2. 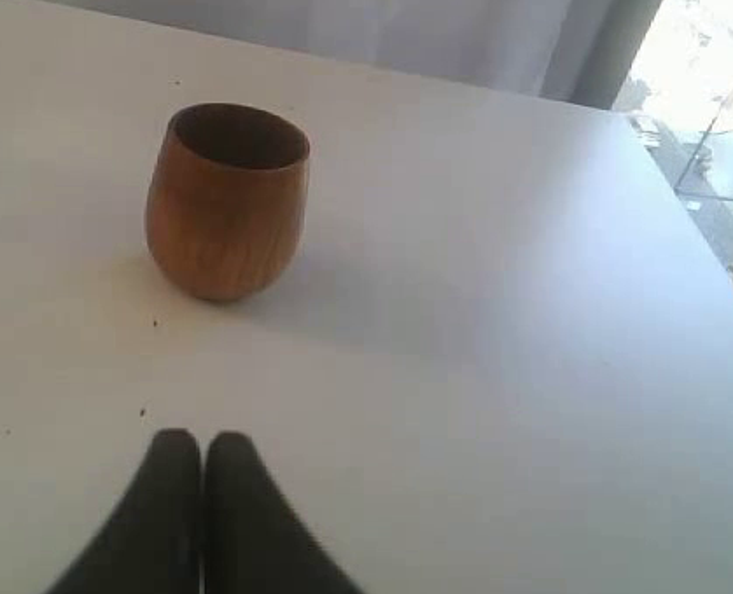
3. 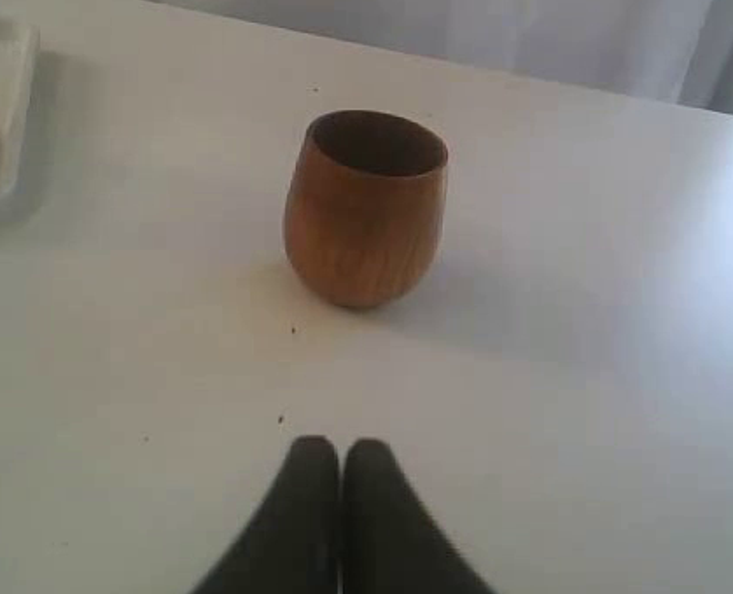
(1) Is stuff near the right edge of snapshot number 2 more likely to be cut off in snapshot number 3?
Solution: Yes.
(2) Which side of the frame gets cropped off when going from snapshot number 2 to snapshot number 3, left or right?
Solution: Right.
